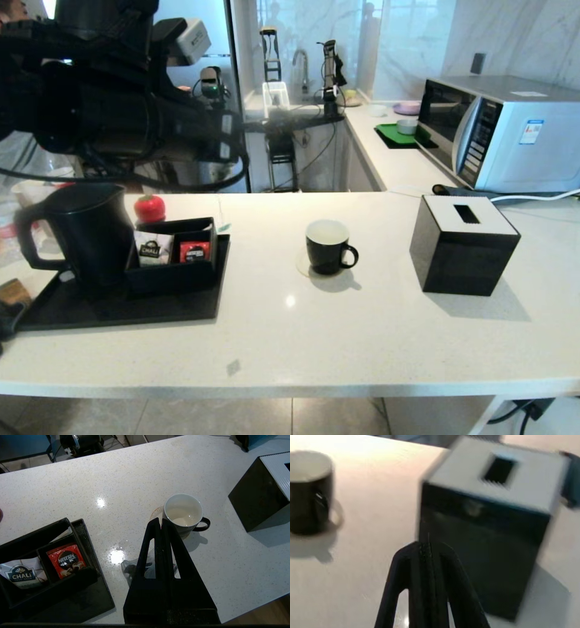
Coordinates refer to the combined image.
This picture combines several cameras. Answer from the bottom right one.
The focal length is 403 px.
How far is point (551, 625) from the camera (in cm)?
44.5
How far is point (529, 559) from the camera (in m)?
0.377
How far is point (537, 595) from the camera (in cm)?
47.9
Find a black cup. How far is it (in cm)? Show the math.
Pixel: (302, 491)
Opposite edges: (296, 451), (310, 534)
Size in pixels = √((310 − 296)² + (534 − 451)²) = 84 px
Real size ≈ 11.4 cm
Depth = focal length × real size / size in pixels = 403 × 11.4 / 84 = 54.7 cm
